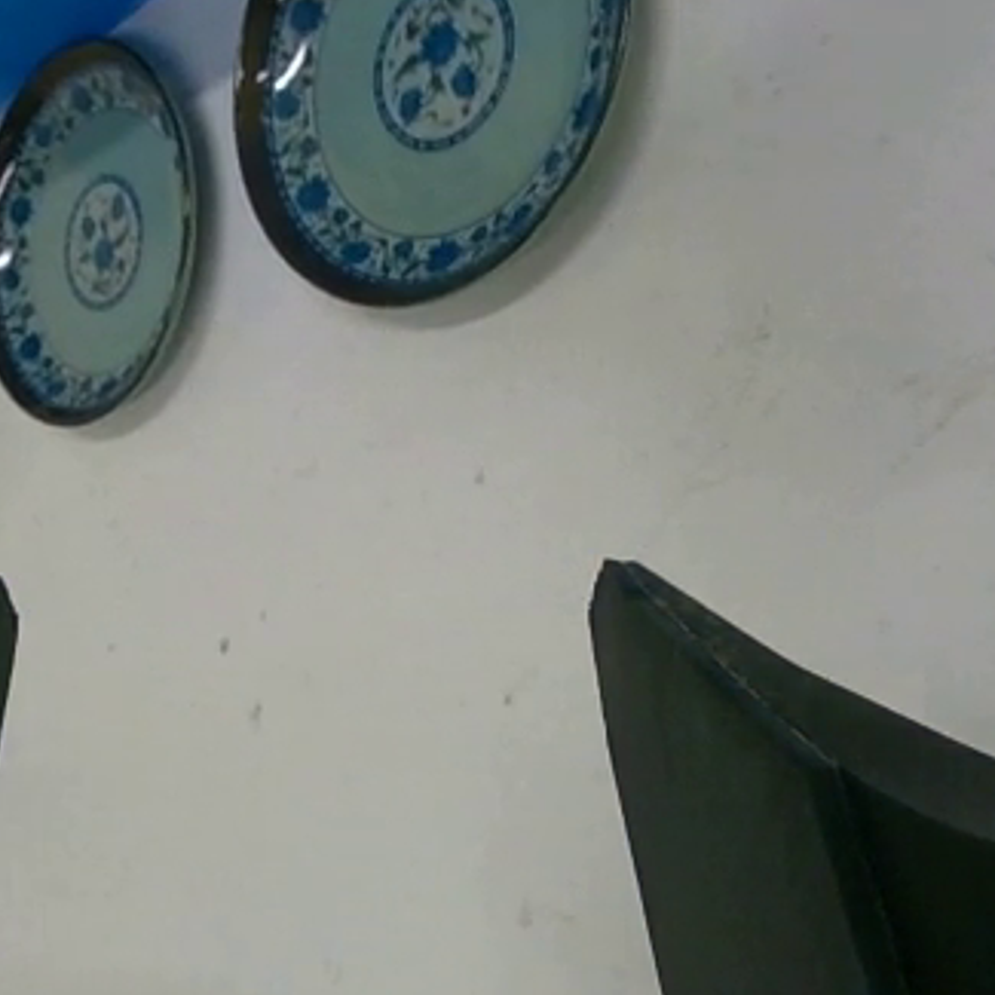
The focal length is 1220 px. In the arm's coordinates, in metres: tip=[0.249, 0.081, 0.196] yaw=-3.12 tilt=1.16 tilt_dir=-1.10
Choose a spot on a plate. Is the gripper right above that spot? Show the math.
Plate: at (436, 35)
Where the gripper would land: (876, 566)
Offset right in the image ≈ -0.116 m
Offset up in the image ≈ 0.158 m
Image right, in the arm's axes = (cos(yaw), sin(yaw)) = (cos(-3.12), sin(-3.12)) = (-1.000, -0.022)
Image up, in the arm's axes = (-sin(yaw), cos(yaw)) = (0.022, -1.000)
Move = offset right · image right + offset up · image up = -0.116 · (-1.000, -0.022) + 0.158 · (0.022, -1.000) = (0.119, -0.155) m
New position = tip + move = (0.249, 0.081) + (0.119, -0.155) = (0.368, -0.074) m
Length of the move = √(0.119² + (-0.155)²) = 0.195 m
Lined up (within 0.02 m)? 0.195 ≥ 0.02, so no
